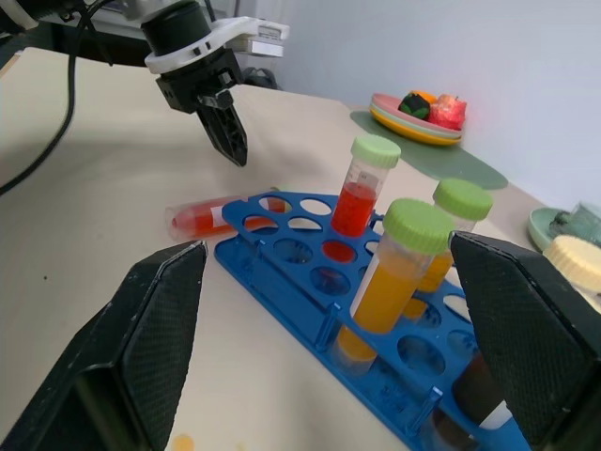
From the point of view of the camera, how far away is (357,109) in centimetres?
80.9

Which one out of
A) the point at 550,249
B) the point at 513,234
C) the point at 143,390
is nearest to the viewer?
the point at 143,390

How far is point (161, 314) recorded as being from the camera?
6.9 centimetres

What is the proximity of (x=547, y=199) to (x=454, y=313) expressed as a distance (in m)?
0.458

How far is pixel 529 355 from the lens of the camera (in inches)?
2.68

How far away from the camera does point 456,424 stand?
0.193 metres

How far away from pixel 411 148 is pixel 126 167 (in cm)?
48.8

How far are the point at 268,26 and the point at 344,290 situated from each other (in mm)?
227

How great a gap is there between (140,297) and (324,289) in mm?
183

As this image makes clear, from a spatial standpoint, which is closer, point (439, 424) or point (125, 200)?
point (439, 424)

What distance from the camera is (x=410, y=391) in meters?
0.207

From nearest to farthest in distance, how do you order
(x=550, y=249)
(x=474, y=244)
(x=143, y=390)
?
(x=143, y=390), (x=474, y=244), (x=550, y=249)

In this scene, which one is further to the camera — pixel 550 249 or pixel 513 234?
pixel 513 234

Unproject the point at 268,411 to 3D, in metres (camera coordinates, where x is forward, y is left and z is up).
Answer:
(0.201, 0.014, -0.101)

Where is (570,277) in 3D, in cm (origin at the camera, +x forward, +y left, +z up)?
(18.6, -14.0, -2.7)

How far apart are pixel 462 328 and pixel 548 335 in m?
0.186

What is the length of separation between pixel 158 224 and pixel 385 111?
504 millimetres

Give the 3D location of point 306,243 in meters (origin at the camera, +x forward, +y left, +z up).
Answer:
(0.268, -0.009, -0.014)

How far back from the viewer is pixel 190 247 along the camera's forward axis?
87 millimetres

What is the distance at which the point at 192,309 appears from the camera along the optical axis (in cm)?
8.7

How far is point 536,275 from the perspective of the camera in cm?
7.0

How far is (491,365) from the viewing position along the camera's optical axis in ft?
0.263

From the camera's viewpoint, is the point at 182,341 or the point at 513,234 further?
the point at 513,234
